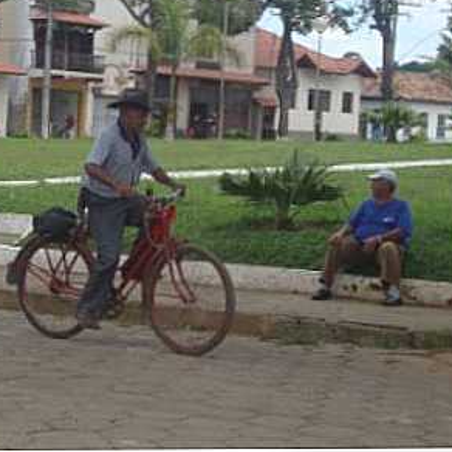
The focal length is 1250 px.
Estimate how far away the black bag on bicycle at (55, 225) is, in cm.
753.9
